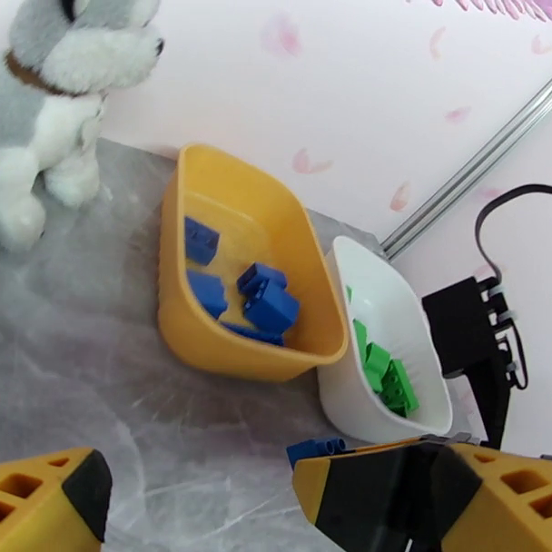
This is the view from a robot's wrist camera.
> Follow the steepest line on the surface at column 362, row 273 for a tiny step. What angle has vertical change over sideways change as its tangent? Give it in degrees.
80°.
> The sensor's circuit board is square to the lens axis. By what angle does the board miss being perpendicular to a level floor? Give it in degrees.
33°.
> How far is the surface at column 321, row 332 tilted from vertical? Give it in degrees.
4°.
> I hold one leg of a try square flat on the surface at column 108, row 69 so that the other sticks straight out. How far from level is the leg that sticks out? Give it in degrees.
6°.
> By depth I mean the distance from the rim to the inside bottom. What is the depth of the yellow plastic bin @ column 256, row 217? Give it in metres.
0.06 meters.
